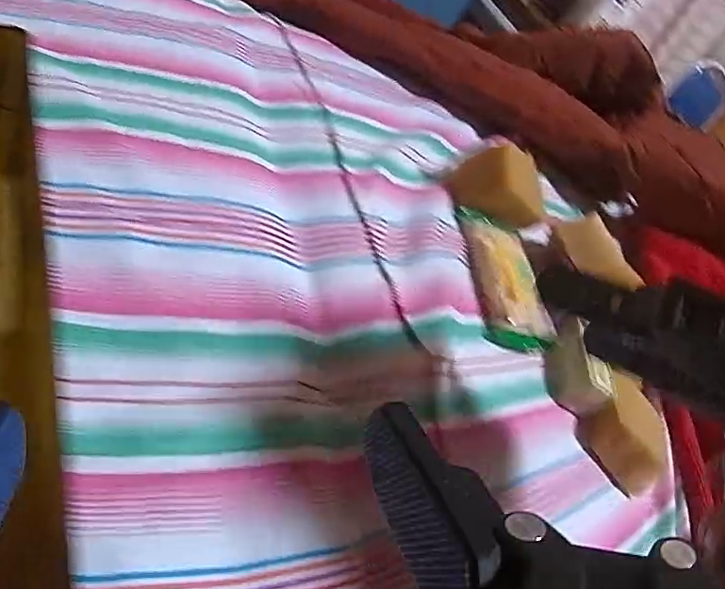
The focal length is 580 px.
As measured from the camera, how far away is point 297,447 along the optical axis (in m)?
0.241

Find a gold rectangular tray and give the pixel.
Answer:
(38, 348)

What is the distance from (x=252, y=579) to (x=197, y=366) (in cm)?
9.1

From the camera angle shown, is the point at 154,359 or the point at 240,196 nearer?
the point at 154,359

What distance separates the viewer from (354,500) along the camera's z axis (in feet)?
0.800

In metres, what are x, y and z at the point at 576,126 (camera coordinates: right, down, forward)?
(0.225, -0.159, 0.543)

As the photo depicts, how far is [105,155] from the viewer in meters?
0.265

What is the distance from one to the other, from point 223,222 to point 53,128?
10.3 centimetres

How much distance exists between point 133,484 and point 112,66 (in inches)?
9.88

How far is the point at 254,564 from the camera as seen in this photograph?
199mm

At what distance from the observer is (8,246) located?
208 mm

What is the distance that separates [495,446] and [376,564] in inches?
4.36

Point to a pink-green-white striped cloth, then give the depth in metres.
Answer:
(207, 253), 0.271 metres

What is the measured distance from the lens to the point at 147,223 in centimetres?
25.8

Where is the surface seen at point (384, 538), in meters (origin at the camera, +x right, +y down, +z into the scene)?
(0.015, 0.106, 0.241)

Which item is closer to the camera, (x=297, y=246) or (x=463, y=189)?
(x=297, y=246)

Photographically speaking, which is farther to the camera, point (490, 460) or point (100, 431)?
point (490, 460)

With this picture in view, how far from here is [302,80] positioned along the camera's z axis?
0.418 metres

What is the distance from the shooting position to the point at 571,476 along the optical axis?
34.5 centimetres
